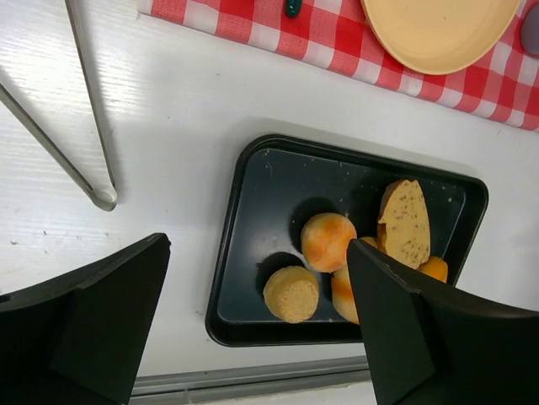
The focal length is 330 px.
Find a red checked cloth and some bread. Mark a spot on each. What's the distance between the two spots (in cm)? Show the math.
Red checked cloth: pixel (330, 37), depth ≈ 30.8 cm
Bread: pixel (290, 290), depth ≈ 35.5 cm
Offset across the image ≈ 25.1 cm
Depth offset = 35.5 - 30.8 = 4.7 cm
Distance = sqrt(offset across the image^2 + depth offset^2) = sqrt(25.1^2 + 4.7^2) = 25.5 cm
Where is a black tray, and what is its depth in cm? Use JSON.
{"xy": [290, 180], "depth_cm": 35.3}
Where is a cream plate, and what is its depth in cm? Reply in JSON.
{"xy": [436, 37], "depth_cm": 34.5}
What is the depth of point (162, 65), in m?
0.282
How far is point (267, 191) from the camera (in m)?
0.349
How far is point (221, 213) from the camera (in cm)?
34.1
